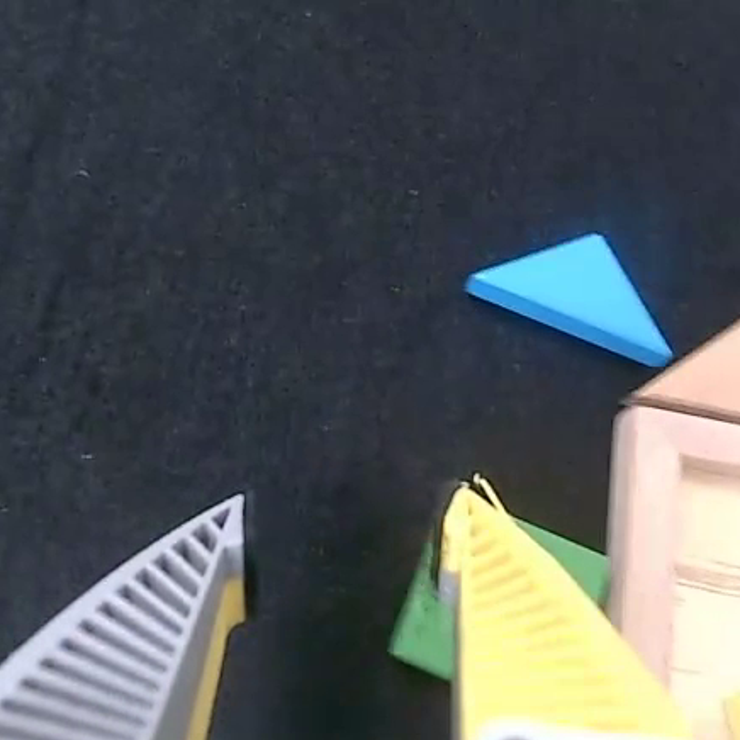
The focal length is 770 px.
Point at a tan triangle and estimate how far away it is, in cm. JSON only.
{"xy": [737, 377], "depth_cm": 17.0}
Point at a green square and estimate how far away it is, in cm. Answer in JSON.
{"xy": [423, 637], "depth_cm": 14.8}
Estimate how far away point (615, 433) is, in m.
0.17
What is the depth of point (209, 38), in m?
0.20
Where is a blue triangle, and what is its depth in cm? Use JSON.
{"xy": [571, 287], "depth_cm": 17.4}
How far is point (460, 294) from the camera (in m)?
0.18
